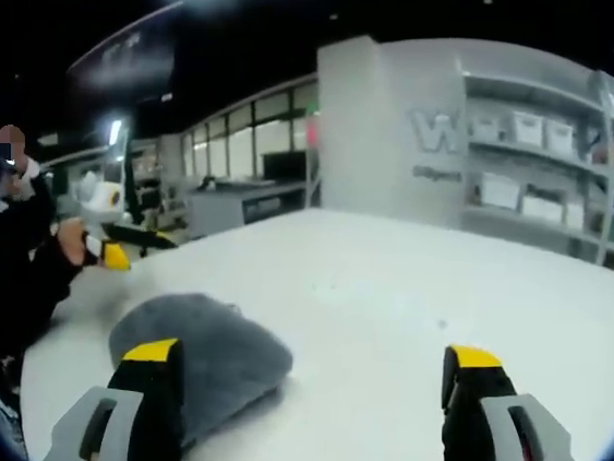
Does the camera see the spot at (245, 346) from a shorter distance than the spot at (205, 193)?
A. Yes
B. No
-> A.
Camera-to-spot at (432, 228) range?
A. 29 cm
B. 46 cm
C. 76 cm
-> C.
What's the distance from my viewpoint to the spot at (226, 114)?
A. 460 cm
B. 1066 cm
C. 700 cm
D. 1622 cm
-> A.
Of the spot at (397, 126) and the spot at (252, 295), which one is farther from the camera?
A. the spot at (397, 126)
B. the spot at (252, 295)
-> A.
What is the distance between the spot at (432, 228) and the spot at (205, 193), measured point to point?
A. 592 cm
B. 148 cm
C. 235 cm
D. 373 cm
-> C.
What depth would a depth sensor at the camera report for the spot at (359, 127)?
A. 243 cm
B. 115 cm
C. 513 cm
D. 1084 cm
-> A.
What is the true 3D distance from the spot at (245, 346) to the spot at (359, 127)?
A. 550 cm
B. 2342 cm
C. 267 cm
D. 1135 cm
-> C.
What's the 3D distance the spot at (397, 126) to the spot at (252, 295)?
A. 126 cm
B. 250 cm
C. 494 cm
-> B.
